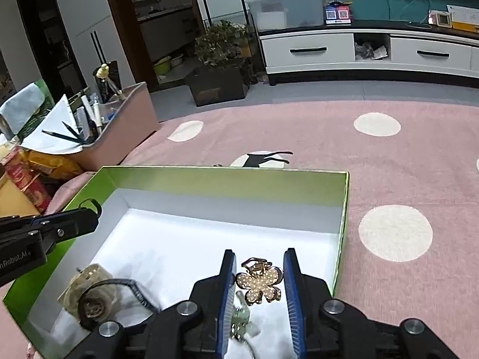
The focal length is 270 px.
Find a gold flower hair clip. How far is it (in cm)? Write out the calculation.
Location: (258, 286)
Opposite edges: (255, 257), (262, 299)
Size in pixels = √((262 − 255)² + (299 − 257)²) = 43 px
Real size ≈ 2.1 cm
Distance from the camera = focal length × real size ÷ size in pixels = 270 × 2.1 ÷ 43 = 13.2 cm
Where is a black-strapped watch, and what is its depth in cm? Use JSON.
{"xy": [96, 306], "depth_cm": 18.8}
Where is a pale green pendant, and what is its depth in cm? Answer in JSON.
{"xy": [242, 324], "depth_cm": 18.0}
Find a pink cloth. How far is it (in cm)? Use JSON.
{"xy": [438, 176], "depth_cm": 25.8}
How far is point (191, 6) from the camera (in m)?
3.073
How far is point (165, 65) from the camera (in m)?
2.852
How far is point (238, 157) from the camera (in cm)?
36.2
